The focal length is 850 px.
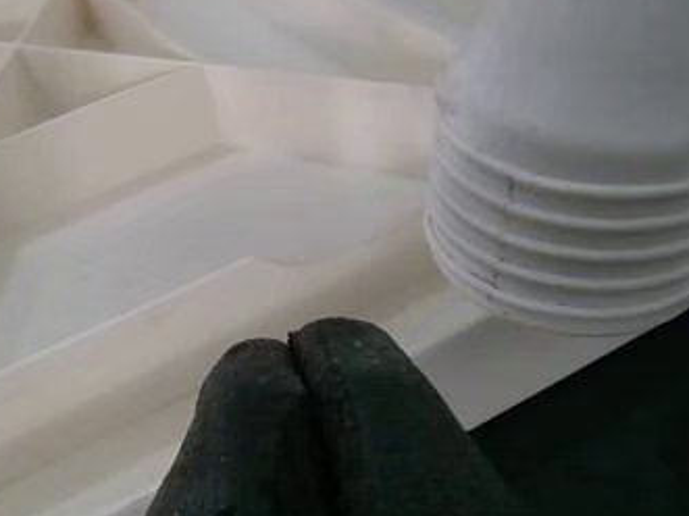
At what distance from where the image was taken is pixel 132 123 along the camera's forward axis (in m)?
0.254

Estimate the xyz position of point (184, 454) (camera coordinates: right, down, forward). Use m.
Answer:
(-0.014, 0.018, 0.074)

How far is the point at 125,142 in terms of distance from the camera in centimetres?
25.4

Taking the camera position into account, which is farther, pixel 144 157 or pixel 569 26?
pixel 144 157

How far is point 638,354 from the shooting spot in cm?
19.1

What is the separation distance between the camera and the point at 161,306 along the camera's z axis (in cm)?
15.4

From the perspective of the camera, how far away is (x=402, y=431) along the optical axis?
0.233 ft

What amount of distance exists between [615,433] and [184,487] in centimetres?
12.8

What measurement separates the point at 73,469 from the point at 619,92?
11.8cm

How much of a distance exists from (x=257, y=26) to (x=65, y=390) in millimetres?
209

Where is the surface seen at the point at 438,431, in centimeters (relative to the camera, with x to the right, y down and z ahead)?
(0.8, 1.5, 7.2)

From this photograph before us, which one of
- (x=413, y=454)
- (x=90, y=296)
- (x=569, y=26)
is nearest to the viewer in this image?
(x=413, y=454)

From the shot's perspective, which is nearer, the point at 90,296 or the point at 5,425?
the point at 5,425

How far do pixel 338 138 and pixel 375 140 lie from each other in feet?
0.041

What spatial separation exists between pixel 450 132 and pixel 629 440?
0.093 m

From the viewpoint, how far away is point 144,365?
0.158 meters

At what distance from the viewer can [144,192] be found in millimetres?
251

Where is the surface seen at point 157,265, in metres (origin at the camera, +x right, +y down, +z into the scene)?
(-0.051, 0.002, 0.224)

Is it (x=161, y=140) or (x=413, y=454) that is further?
(x=161, y=140)

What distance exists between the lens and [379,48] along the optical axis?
0.282 meters

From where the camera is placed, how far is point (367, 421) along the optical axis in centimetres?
7.2

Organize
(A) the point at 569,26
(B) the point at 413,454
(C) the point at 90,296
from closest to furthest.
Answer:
(B) the point at 413,454
(A) the point at 569,26
(C) the point at 90,296
